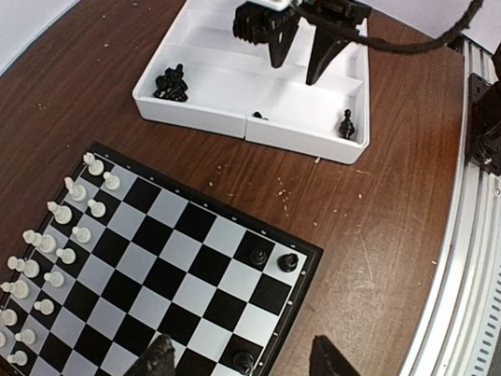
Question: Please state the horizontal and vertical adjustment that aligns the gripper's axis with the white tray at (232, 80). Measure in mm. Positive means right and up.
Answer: -14, 52

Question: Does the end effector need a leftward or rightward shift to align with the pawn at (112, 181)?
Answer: left

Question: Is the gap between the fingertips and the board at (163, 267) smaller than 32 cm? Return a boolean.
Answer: True

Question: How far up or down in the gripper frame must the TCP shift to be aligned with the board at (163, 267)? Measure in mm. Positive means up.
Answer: -100

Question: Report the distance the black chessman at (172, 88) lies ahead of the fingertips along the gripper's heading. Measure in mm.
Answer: 325

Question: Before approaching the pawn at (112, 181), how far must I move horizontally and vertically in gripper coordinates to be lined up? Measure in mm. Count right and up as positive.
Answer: -136, -34

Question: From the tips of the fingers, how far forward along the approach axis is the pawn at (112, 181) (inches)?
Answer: 8.7

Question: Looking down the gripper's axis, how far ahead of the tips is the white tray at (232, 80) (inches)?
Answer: 13.8

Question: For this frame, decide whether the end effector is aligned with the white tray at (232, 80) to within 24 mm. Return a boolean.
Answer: False

